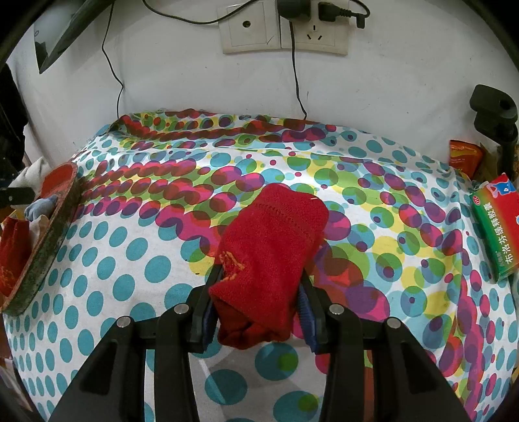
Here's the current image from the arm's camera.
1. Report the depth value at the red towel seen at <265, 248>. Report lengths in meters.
0.096 m
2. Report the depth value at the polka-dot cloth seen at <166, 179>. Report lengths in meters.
0.213 m
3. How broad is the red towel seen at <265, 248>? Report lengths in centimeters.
4.4 cm
